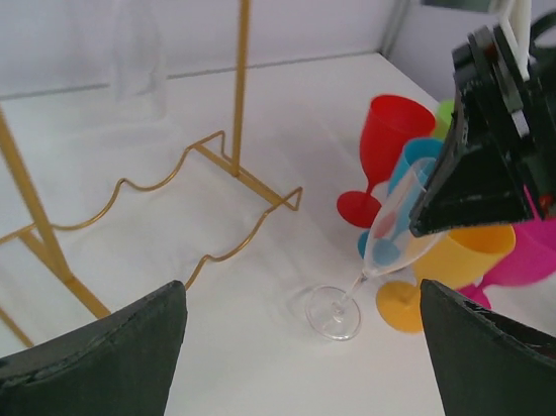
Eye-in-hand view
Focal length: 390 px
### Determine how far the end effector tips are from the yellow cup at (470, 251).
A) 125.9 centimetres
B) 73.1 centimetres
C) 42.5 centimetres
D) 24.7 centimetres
D) 24.7 centimetres

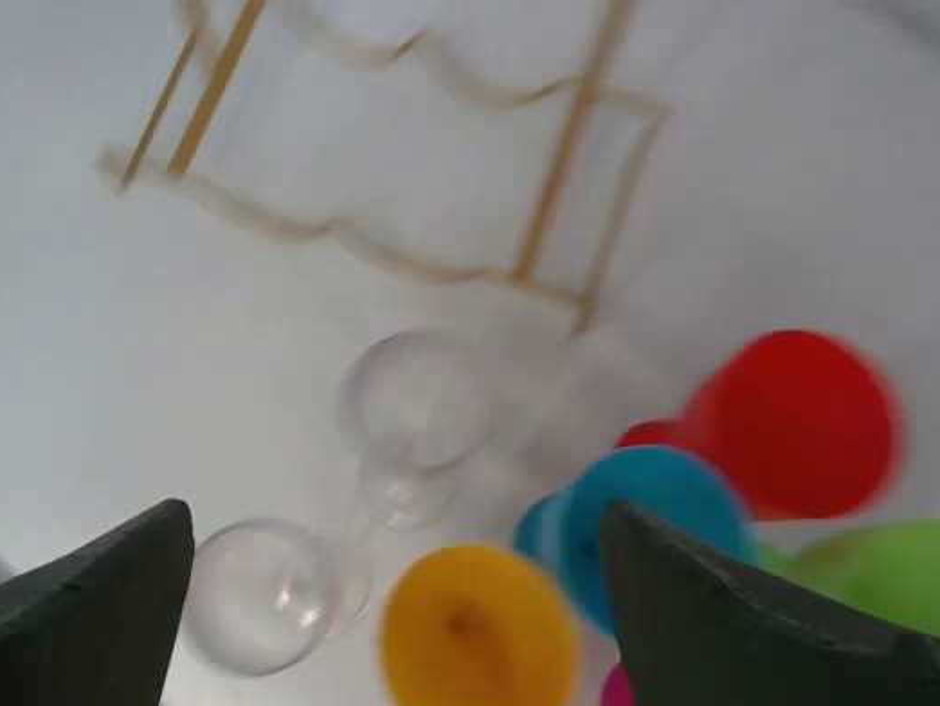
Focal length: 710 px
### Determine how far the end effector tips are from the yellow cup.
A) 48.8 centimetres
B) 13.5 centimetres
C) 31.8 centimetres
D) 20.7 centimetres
D) 20.7 centimetres

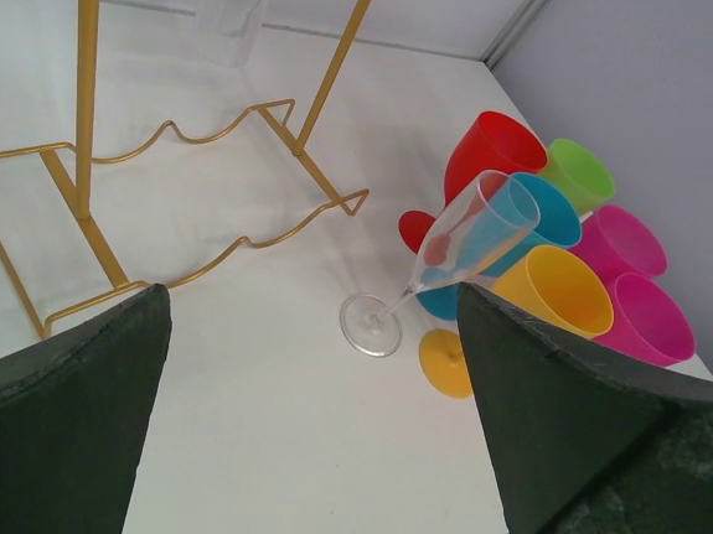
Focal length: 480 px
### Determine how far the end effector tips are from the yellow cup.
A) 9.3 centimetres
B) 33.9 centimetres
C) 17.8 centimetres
B) 33.9 centimetres

